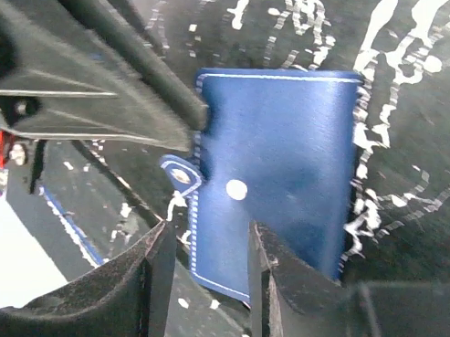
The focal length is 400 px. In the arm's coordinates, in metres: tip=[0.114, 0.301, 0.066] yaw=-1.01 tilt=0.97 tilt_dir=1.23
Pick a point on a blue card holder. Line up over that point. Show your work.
Blue card holder: pixel (265, 173)
Going straight down, the gripper lands at: (263, 212)
Offset right in the picture ≈ 0.001 m
Offset up in the picture ≈ 0.017 m
Picture right, in the arm's axes = (cos(yaw), sin(yaw)) = (cos(-1.01), sin(-1.01)) = (0.532, -0.847)
Picture up, in the arm's axes = (-sin(yaw), cos(yaw)) = (0.847, 0.532)
Move = offset right · picture right + offset up · picture up = 0.001 · (0.532, -0.847) + 0.017 · (0.847, 0.532) = (0.015, 0.008) m
Target = tip + move = (0.114, 0.301) + (0.015, 0.008) = (0.129, 0.309) m
Length of the move = √(0.015² + 0.008²) = 0.017 m
Lined up before the move (within 0.02 m)? 0.017 < 0.02, so yes
